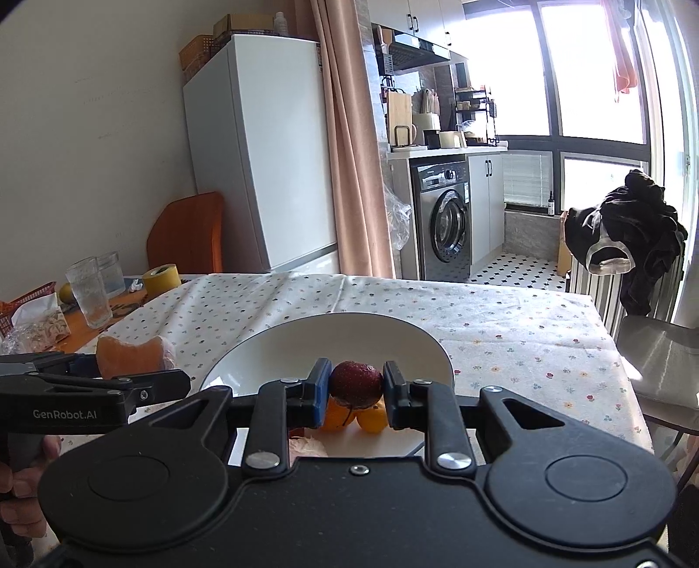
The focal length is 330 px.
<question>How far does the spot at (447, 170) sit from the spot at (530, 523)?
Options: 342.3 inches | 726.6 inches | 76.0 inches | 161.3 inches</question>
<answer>76.0 inches</answer>
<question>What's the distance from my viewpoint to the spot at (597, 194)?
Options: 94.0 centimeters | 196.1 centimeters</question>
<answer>196.1 centimeters</answer>
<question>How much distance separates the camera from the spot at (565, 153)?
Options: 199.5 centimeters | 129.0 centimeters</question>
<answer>199.5 centimeters</answer>
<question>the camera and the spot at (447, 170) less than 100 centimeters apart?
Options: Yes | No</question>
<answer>No</answer>
